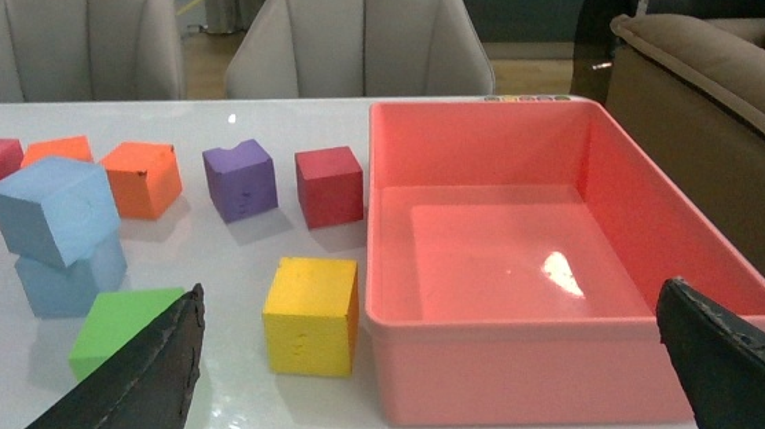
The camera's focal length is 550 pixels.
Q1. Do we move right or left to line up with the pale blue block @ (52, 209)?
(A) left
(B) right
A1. A

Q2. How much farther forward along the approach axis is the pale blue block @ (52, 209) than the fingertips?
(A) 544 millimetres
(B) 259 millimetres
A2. B

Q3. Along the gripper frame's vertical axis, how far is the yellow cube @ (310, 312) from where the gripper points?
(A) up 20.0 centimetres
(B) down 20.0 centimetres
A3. B

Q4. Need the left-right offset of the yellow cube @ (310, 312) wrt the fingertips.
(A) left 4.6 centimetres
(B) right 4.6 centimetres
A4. A

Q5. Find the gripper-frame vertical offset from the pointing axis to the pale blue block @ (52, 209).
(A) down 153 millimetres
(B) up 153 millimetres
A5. A

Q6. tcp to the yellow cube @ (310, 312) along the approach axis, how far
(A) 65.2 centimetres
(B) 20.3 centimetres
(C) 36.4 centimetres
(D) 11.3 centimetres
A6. B

